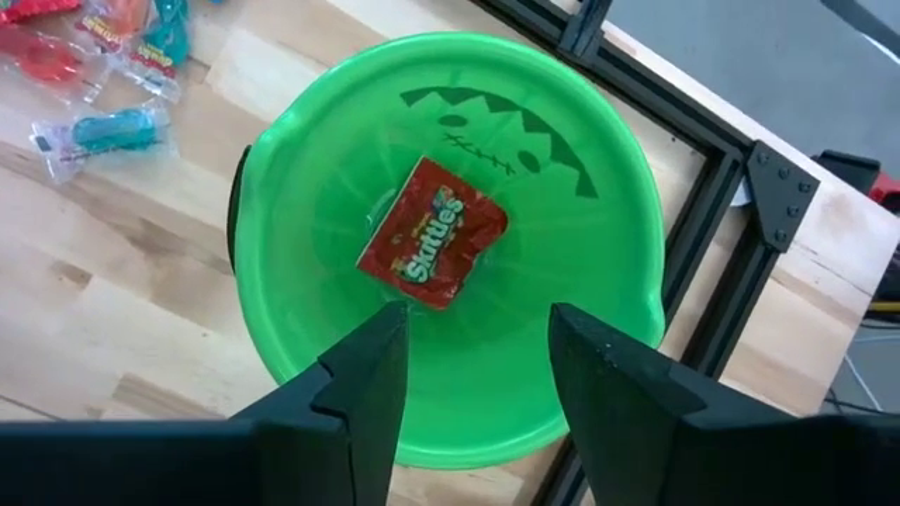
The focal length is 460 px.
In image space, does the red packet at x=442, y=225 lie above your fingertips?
yes
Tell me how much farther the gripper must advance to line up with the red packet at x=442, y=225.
18.3 cm
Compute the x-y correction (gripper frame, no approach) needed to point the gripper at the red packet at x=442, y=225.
1.4 cm to the left and 3.2 cm down
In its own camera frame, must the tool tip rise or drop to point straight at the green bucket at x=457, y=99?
up
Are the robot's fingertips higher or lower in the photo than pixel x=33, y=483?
higher
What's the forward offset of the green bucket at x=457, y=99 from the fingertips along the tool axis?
12.5 cm
